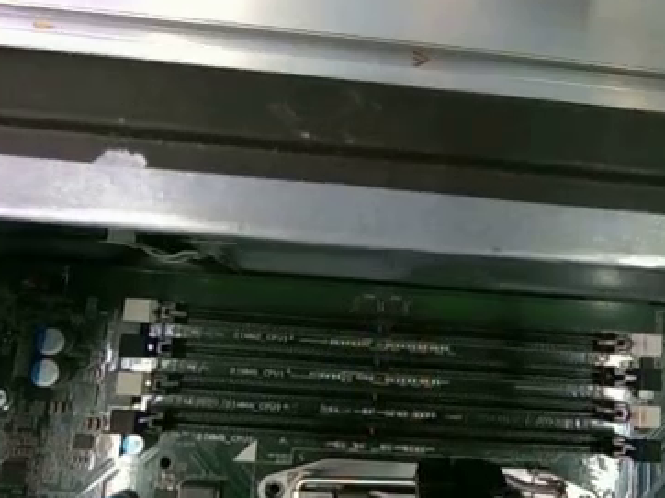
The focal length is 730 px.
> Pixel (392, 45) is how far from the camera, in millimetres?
266 millimetres, roughly.
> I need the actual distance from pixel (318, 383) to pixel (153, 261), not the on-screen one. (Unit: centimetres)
6.0 centimetres or so.
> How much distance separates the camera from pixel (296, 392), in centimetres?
That's 22.4 centimetres.
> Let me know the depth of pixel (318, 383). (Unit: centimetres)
It's 22.4 centimetres away.
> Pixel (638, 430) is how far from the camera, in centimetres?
22.0 centimetres, roughly.
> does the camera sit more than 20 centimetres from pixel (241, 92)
No
